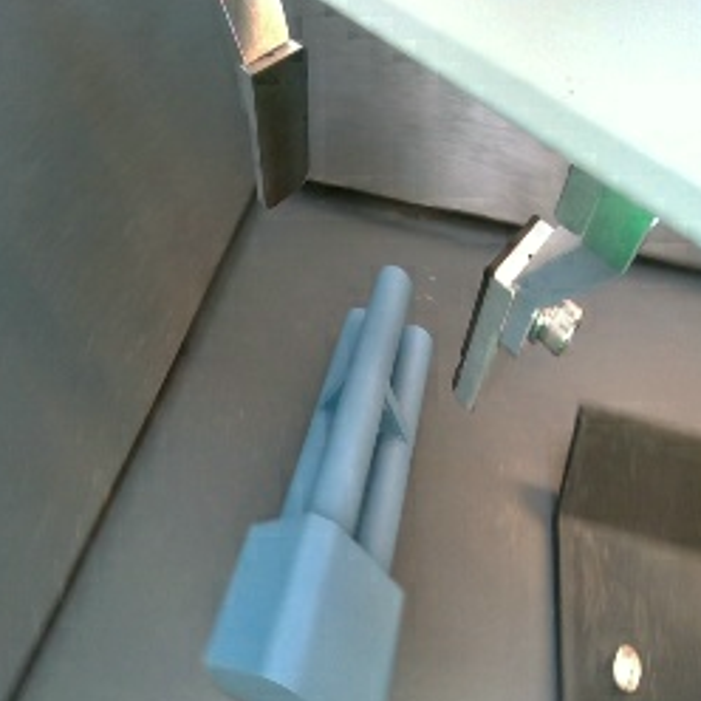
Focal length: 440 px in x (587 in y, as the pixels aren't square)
nearer to lens (point column 295, row 154 / point column 595, row 117): Point column 595, row 117
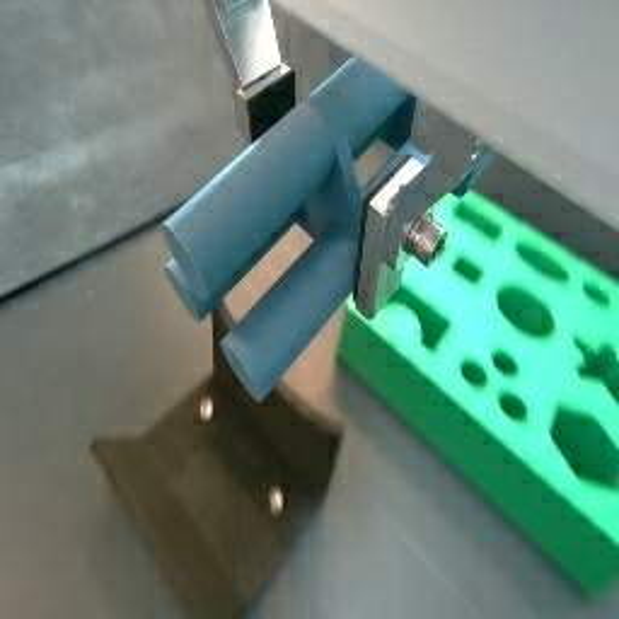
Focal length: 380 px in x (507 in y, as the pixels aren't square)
nearer to lens (point column 32, row 317 / point column 368, row 163): Point column 32, row 317
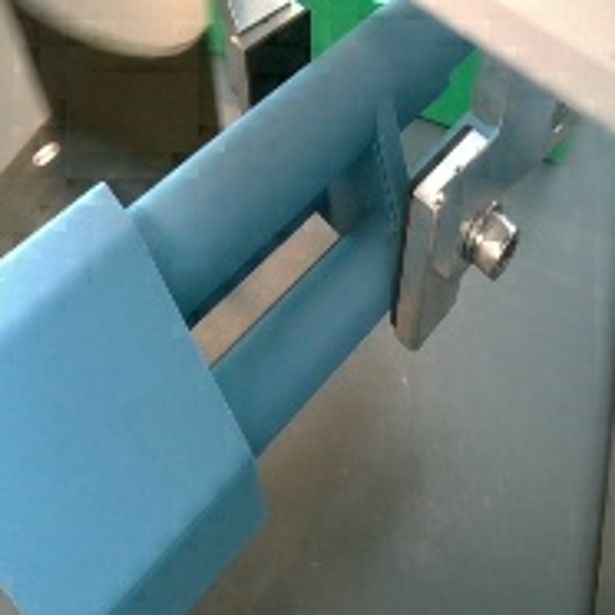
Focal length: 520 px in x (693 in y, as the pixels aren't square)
nearer to lens (point column 200, row 375 / point column 47, row 117): Point column 200, row 375
